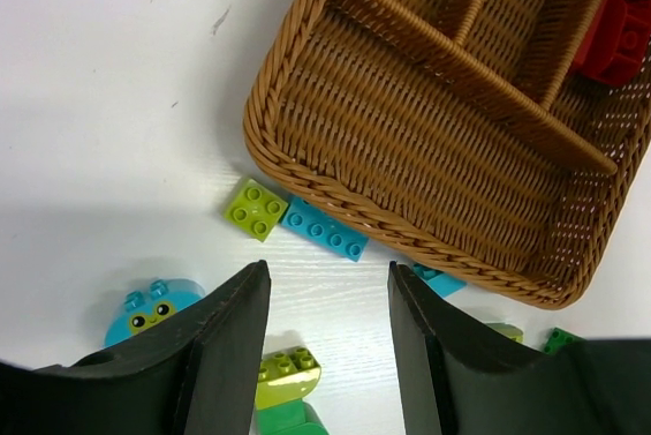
To reach the small light blue lego at (441, 282), does the lime-on-green lego at (257, 209) need to go left or right, judging by the image? Right.
The tray at (416, 105): which way does the lime-on-green lego at (257, 209) have to move to get there, right or left? Right.
Is the lime-on-green lego at (257, 209) wider than a width of 0.6 inches? (Y/N) Y.
To reach the lime-on-green lego at (257, 209) in this image, which way should the small light blue lego at (441, 282) go vertically? Up.
